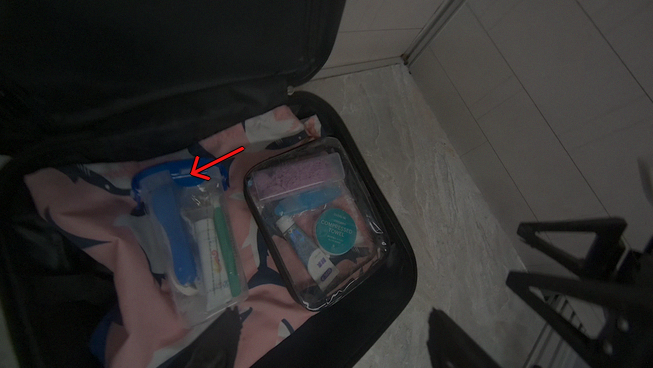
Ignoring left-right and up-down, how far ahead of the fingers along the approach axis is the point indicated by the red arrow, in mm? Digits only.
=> 169
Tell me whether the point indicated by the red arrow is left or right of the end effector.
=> left
